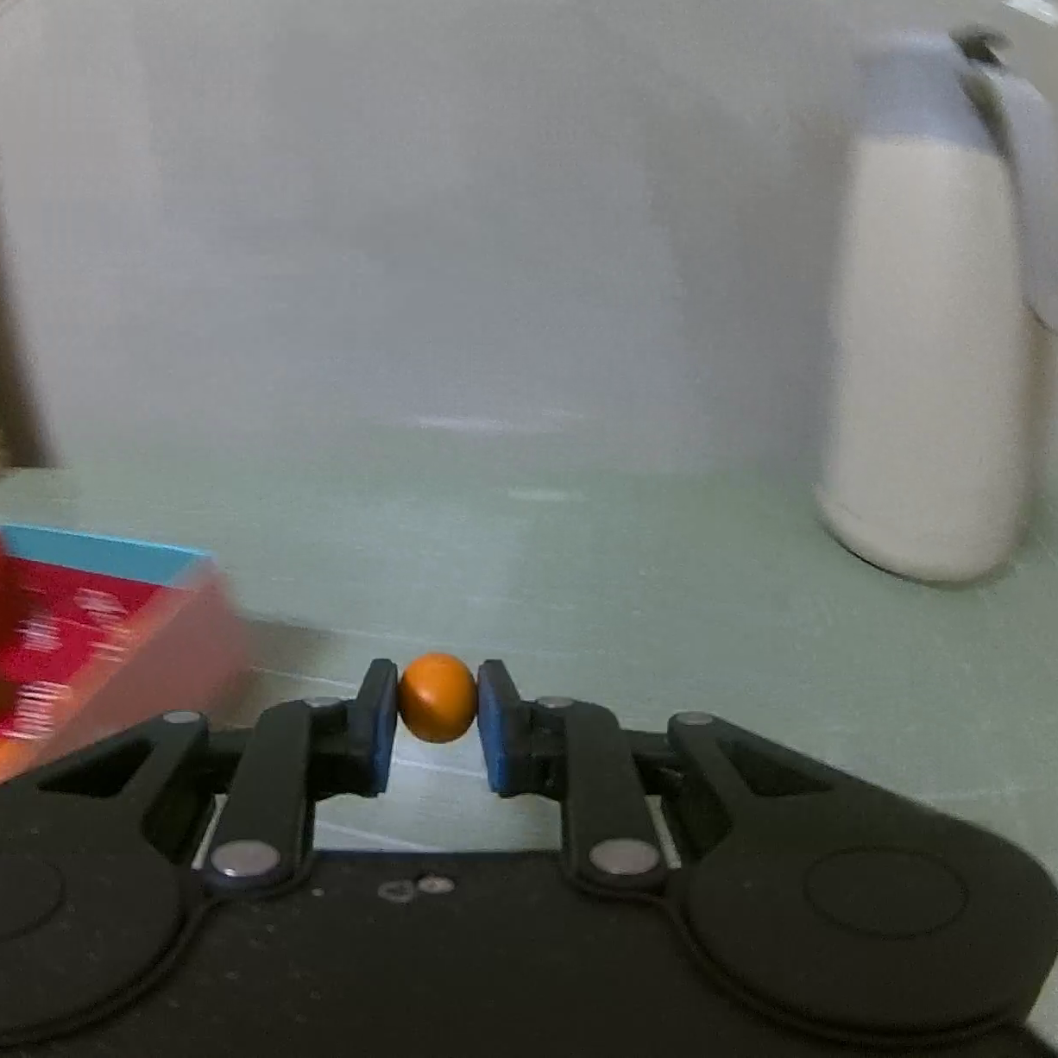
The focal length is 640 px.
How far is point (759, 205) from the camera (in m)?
0.32
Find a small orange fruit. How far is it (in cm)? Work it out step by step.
Location: (436, 685)
Endpoints: (437, 652), (437, 742)
Apparent span = 742 − 652 = 90 px
Physical span ≈ 1.7 cm
Depth = focal length × physical span ÷ apparent span = 640 × 1.7 ÷ 90 = 12.1 cm
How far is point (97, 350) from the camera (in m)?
0.55
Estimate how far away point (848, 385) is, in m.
0.27
